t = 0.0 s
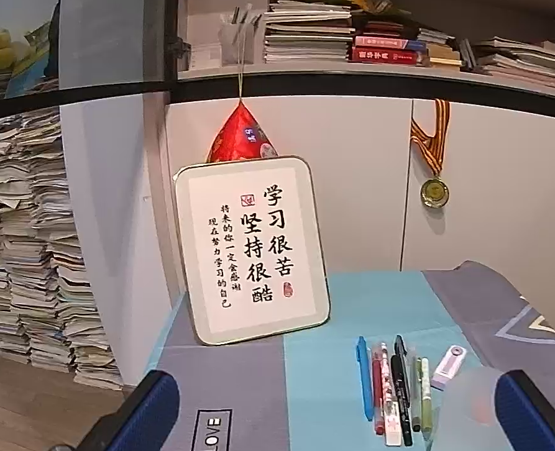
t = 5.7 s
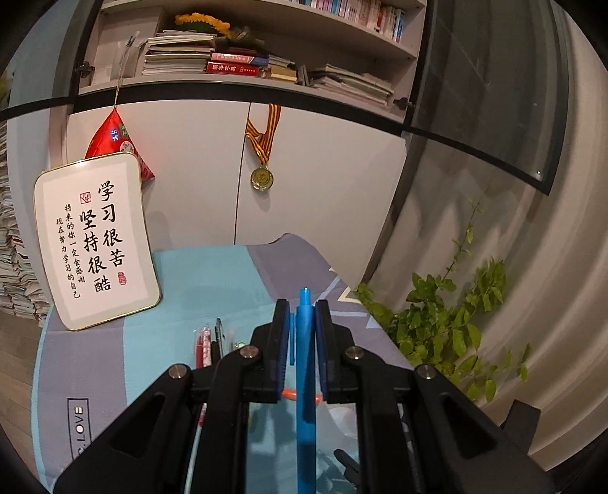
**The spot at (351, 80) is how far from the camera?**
Approximately 62.3 cm.

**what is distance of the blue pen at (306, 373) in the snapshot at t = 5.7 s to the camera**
Estimated at 11.2 cm.

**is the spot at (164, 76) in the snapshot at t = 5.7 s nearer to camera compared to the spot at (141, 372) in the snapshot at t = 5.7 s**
no

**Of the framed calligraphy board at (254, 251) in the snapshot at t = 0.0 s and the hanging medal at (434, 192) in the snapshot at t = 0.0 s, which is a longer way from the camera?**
The hanging medal, it's more distant.

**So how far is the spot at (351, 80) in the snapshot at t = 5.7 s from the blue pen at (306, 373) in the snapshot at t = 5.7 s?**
Around 82.0 cm.

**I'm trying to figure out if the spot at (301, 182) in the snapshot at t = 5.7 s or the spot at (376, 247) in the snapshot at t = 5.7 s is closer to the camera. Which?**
The spot at (301, 182) in the snapshot at t = 5.7 s is closer.

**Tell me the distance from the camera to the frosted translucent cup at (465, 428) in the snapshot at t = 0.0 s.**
23.4 cm from the camera.

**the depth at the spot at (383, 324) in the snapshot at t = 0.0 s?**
51.5 cm or so.

